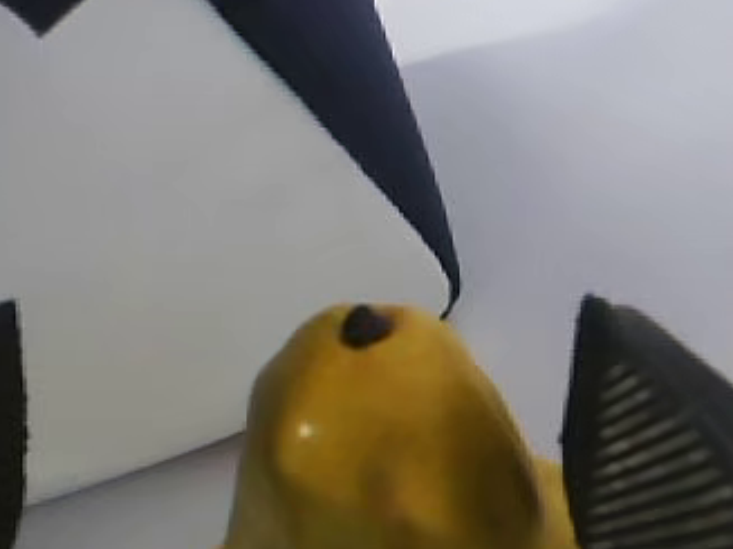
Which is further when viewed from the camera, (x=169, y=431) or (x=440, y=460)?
(x=169, y=431)

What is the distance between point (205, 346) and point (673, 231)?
0.11 metres

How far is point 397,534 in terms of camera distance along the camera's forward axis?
0.362 feet

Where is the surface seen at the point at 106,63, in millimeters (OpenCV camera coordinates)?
(-37, -30, 153)

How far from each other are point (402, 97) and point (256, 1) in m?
0.05

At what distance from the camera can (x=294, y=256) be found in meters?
0.19

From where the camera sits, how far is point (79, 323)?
6.92 inches

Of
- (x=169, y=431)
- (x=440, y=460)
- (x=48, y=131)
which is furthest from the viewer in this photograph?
(x=169, y=431)

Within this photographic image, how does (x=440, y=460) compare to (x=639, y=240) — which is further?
(x=639, y=240)

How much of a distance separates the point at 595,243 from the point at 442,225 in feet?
0.13

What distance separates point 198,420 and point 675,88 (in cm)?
14.5

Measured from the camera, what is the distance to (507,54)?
305 mm

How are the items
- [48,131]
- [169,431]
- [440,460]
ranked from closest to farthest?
[440,460] < [48,131] < [169,431]

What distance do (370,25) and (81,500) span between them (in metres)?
0.11

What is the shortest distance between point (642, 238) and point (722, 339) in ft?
0.10

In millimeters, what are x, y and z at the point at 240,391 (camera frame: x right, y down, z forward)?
(-23, 21, 206)

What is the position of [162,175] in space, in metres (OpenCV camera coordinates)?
(-0.032, -0.015, 0.169)

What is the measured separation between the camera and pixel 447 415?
113mm

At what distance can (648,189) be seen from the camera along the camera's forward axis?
0.25 metres

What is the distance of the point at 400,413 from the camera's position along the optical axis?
0.367 feet

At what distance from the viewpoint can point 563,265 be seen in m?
0.24

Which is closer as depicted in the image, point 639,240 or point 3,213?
point 3,213

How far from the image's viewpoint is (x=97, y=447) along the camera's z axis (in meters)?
0.20
